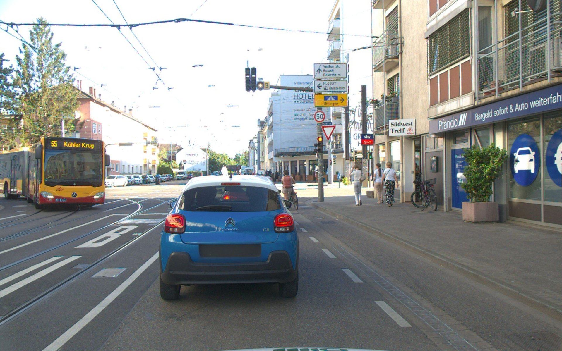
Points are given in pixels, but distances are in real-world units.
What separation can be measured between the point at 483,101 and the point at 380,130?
349 inches

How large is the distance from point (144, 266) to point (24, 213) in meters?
14.1

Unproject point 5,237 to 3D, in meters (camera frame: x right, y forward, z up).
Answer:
(-6.97, 11.76, -1.54)

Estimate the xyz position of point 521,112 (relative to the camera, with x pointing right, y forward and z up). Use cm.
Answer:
(529, 1061, 129)

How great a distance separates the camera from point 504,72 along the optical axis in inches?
478

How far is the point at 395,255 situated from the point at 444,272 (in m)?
1.59

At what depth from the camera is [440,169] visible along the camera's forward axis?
1637 centimetres

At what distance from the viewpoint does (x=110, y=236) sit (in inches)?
454

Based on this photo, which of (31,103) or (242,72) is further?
(31,103)

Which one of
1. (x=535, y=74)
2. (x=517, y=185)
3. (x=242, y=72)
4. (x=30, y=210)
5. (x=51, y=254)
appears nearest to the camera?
(x=51, y=254)

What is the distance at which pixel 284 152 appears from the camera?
7459cm

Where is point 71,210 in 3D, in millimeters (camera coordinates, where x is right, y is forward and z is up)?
(-9177, 20257, -1535)

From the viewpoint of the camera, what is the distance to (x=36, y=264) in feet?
26.9

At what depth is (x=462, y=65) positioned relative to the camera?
13164 mm

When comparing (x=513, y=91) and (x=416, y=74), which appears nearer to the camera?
(x=513, y=91)

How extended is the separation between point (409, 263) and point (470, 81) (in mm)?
6677

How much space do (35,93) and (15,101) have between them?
8.29 feet

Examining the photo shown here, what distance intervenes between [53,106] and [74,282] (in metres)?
55.3

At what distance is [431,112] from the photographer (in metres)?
15.2

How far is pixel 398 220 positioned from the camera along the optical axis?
13500mm

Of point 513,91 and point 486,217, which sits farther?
point 486,217

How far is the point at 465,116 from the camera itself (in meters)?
13.2

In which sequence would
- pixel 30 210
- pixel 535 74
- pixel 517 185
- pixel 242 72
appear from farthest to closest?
pixel 242 72
pixel 30 210
pixel 517 185
pixel 535 74
